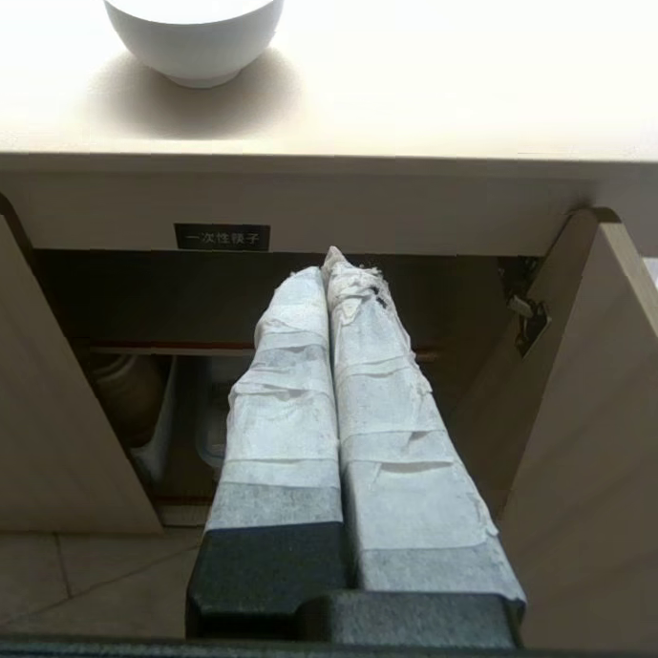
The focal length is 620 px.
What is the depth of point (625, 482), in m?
0.375
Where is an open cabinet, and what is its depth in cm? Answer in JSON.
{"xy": [197, 306], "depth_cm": 77.6}
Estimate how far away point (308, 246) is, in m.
0.420
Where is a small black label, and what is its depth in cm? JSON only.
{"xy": [222, 236], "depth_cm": 41.6}
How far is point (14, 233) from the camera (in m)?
0.397
